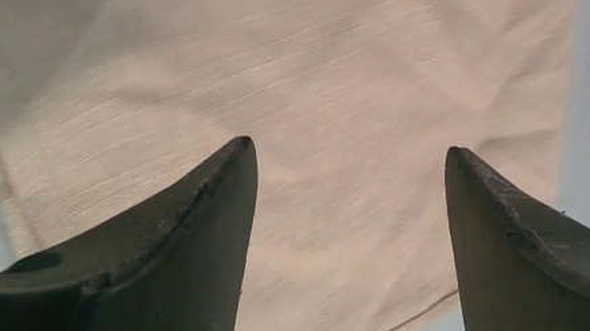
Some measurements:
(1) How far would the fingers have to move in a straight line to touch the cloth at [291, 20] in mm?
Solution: 66 millimeters, roughly.
